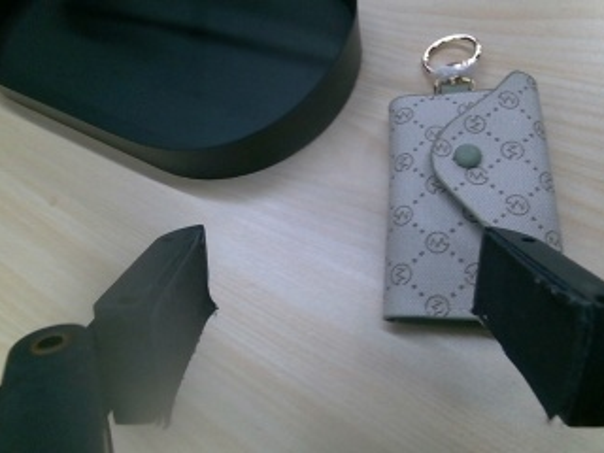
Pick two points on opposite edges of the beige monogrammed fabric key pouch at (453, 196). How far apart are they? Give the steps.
Real span ≈ 6.0 cm
Opposite edges: (391, 196), (553, 196)
Span in the image = 553 - 391 = 162 px
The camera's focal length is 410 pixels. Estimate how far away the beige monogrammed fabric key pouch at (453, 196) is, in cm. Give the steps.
Distance = focal length × real span / span in the image = 410 × 6.0 / 162 = 15.2 cm
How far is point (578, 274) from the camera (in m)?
0.073
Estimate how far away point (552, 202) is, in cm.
15.1
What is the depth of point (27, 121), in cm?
26.7
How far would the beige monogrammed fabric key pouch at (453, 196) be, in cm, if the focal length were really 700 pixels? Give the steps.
Distance = focal length × real span / span in the image = 700 × 6.0 / 162 = 25.9 cm
